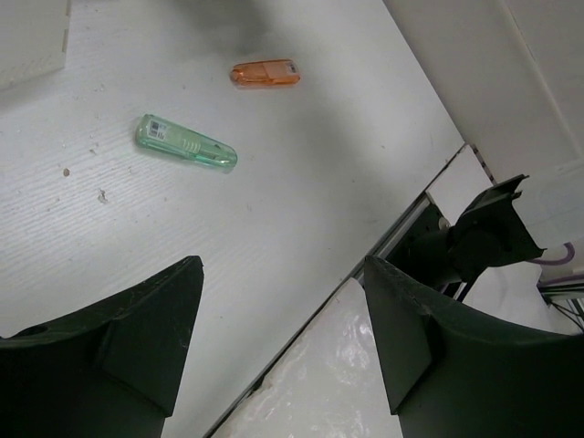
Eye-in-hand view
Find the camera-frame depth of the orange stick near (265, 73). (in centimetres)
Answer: 36.8 cm
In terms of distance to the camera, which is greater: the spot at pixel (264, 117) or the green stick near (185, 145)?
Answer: the spot at pixel (264, 117)
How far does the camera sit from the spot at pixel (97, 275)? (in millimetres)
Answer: 240 mm
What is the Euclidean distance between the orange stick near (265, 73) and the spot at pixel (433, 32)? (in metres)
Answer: 0.365 m
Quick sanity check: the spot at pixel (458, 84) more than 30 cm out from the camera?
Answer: yes
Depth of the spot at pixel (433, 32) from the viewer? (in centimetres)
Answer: 57.6 cm
